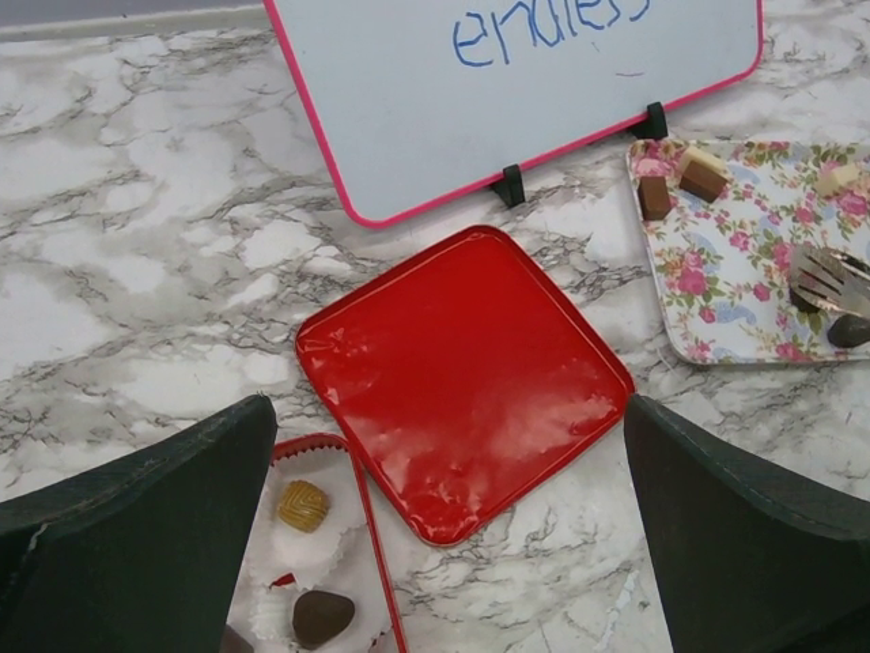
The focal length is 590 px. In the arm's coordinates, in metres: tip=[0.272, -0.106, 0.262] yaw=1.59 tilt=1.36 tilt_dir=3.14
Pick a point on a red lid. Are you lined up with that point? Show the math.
Red lid: pixel (472, 384)
Where the gripper would land if lowered straight down: (425, 550)
Gap right in the image ≈ 0.029 m
Gap up in the image ≈ 0.109 m
Image right, in the arm's axes = (cos(yaw), sin(yaw)) = (cos(1.59), sin(1.59)) = (-0.019, 1.000)
Image up, in the arm's axes = (-sin(yaw), cos(yaw)) = (-1.000, -0.019)
Move = gap right × image right + gap up × image up = 0.029 × (-0.019, 1.000) + 0.109 × (-1.000, -0.019) = (-0.110, 0.027) m
Goal = tip + move = (0.272, -0.106) + (-0.110, 0.027) = (0.162, -0.079) m
Distance to move = √((-0.110)² + 0.027²) = 0.113 m
Lined up (within 0.02 m)? 0.113 ≥ 0.02, so no
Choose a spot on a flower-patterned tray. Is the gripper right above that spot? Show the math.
Flower-patterned tray: pixel (721, 244)
Where the gripper would land if lowered straight down: (425, 550)
Gap right in the image ≈ 0.237 m
Gap up in the image ≈ 0.240 m
Image right, in the arm's axes = (cos(yaw), sin(yaw)) = (cos(1.59), sin(1.59)) = (-0.019, 1.000)
Image up, in the arm's axes = (-sin(yaw), cos(yaw)) = (-1.000, -0.019)
Move = gap right × image right + gap up × image up = 0.237 × (-0.019, 1.000) + 0.240 × (-1.000, -0.019) = (-0.245, 0.232) m
Goal = tip + move = (0.272, -0.106) + (-0.245, 0.232) = (0.027, 0.126) m
Distance to move = √((-0.245)² + 0.232²) = 0.337 m
Lined up (within 0.02 m)? 0.337 ≥ 0.02, so no
